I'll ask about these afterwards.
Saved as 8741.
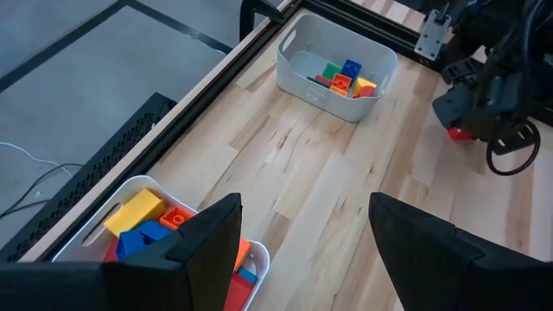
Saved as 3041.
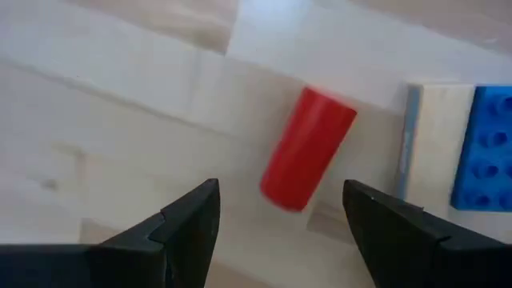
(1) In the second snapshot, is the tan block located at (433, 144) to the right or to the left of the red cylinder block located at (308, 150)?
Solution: right
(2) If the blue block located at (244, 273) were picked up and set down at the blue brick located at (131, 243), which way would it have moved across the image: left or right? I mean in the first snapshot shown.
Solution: left
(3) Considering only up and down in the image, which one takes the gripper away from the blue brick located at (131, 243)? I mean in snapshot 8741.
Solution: up
